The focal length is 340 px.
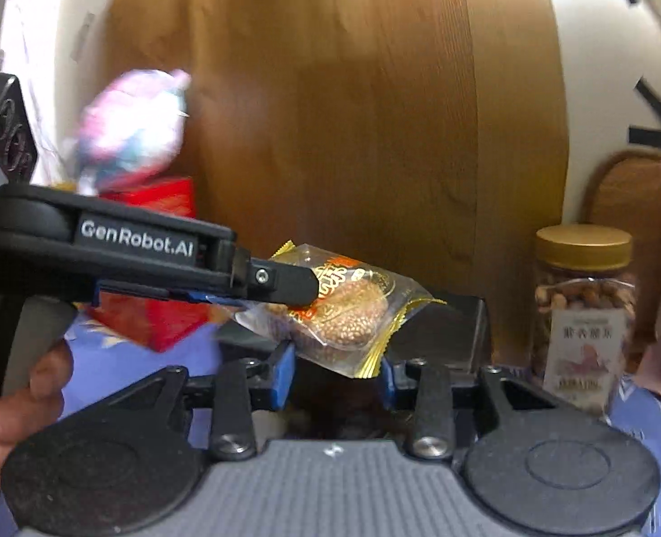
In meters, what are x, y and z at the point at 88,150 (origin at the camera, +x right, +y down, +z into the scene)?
(-0.234, -0.114, 0.248)

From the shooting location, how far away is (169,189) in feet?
1.087

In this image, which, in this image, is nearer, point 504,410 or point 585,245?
point 504,410

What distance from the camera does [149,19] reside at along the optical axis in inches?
12.15

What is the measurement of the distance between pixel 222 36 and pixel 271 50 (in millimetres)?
71

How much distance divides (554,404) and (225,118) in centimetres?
36.3

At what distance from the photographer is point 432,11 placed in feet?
0.678

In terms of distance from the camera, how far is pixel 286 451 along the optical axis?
0.189 feet

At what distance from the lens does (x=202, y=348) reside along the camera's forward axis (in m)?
0.360

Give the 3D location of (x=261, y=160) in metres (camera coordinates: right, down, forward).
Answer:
(-0.071, -0.110, 0.326)

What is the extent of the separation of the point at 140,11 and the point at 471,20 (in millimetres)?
427

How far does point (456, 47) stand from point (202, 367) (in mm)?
386

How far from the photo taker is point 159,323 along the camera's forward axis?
13.41 inches

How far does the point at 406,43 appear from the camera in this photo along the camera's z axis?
22.9 centimetres

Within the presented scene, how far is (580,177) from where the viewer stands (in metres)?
0.220

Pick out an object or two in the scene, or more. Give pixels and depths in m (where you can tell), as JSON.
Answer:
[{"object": "wooden panel", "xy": [363, 135], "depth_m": 0.277}, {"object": "pastel bag", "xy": [132, 126], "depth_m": 0.272}, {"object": "dark tin", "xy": [448, 333]}, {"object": "gold lid", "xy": [584, 249], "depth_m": 0.179}]

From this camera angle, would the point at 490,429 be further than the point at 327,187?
No

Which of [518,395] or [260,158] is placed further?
[260,158]
